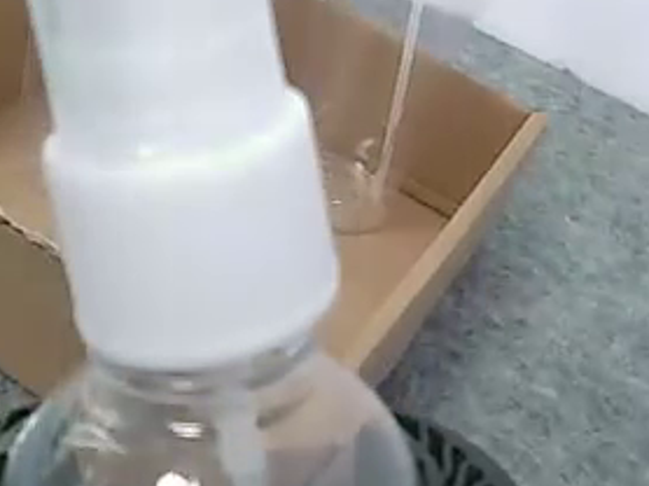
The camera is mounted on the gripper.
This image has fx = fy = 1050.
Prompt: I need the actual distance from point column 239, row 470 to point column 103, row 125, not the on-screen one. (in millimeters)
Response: 34

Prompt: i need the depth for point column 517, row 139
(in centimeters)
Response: 35.6

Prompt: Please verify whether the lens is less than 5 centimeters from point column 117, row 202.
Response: no

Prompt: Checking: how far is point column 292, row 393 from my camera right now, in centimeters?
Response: 9.7

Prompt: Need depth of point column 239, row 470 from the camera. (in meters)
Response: 0.095

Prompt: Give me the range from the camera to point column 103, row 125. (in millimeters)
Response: 84

